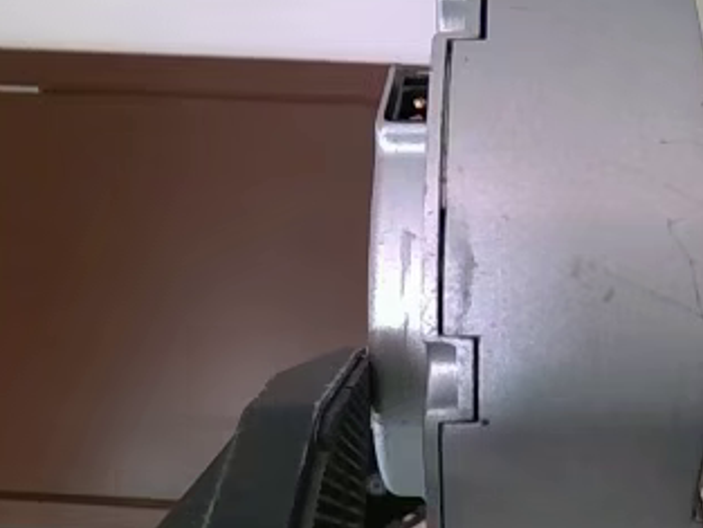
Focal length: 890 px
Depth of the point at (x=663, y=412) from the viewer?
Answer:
8.5cm
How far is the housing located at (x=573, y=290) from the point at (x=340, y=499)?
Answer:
3.0cm
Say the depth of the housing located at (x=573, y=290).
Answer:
8.6cm
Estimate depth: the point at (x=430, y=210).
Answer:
9.1cm
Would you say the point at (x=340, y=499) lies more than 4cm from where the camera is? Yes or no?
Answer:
Yes
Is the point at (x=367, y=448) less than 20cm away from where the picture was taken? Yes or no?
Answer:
Yes
